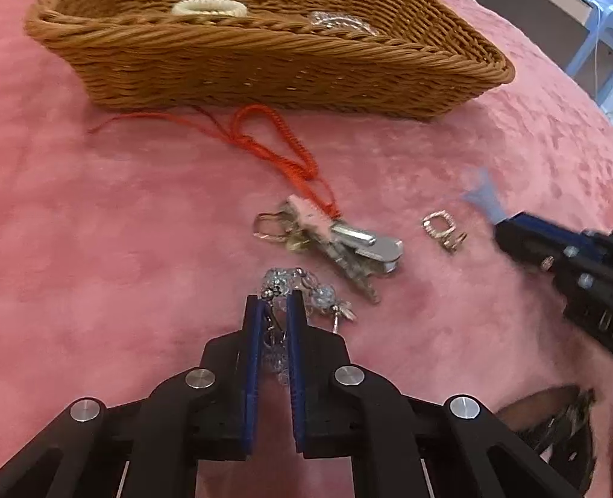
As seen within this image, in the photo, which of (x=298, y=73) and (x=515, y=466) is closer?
(x=515, y=466)

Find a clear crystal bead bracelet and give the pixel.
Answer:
[307, 290]

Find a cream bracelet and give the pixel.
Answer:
[210, 8]

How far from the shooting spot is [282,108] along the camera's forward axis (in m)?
0.196

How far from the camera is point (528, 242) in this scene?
0.161m

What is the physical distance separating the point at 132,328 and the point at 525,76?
50.6 centimetres

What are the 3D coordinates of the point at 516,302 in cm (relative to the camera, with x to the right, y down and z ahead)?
(10.6, 2.9, 16.5)

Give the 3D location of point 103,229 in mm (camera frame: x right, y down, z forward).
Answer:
(-79, -6, 129)

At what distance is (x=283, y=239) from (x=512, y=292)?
0.389ft

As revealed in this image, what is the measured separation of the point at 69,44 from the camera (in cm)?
10.4

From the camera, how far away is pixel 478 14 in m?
0.547

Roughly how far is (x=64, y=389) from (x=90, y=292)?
3.6 cm

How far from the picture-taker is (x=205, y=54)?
138 millimetres

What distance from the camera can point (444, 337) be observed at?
0.144 metres

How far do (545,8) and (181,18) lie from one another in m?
1.732

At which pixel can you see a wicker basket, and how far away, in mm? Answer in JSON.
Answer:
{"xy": [276, 69], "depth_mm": 163}

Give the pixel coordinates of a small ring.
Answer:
[442, 228]

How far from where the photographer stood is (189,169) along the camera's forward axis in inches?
6.19

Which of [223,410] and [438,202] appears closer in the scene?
[223,410]

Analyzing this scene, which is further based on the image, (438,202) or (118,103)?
(438,202)

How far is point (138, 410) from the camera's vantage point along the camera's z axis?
0.226 ft
